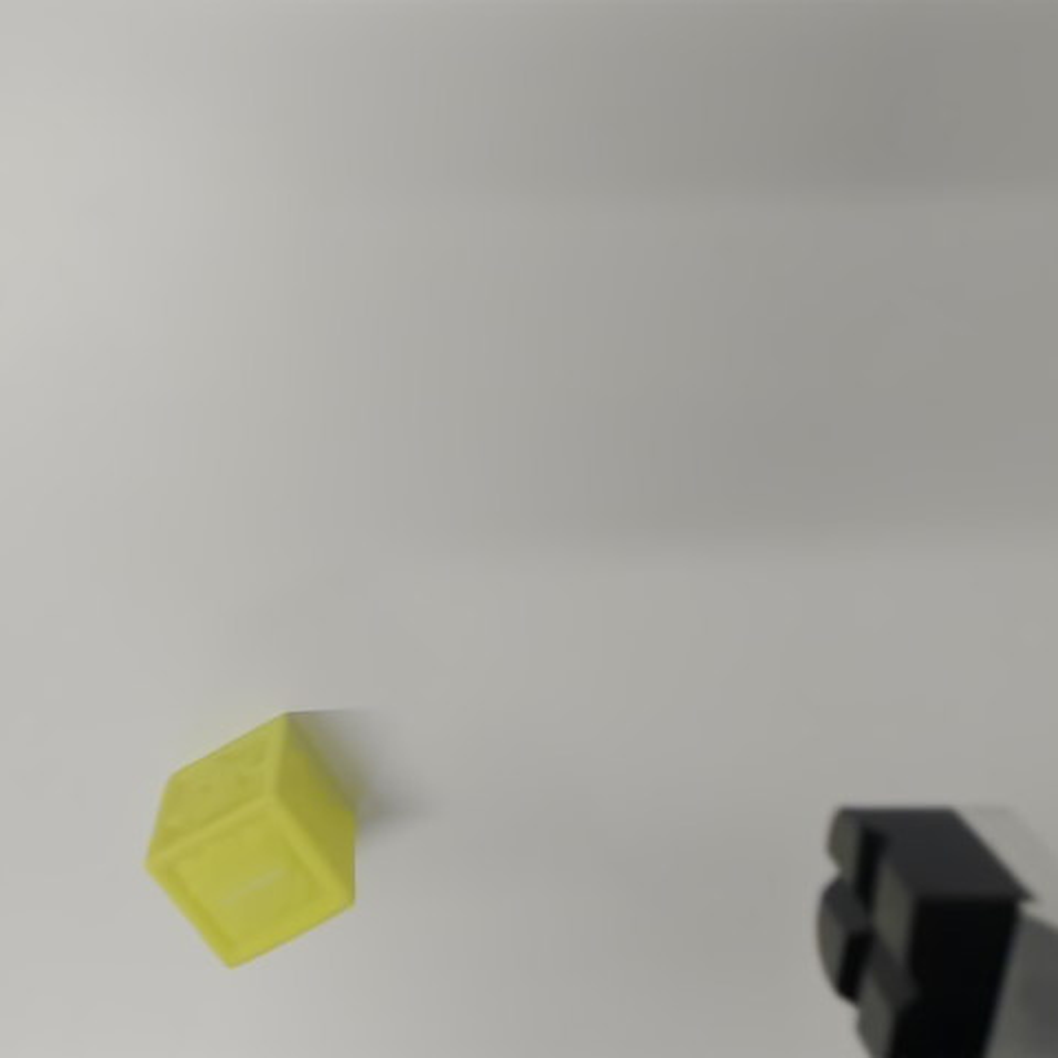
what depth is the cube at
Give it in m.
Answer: About 0.387 meters.
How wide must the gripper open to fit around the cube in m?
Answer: About 0.073 meters.
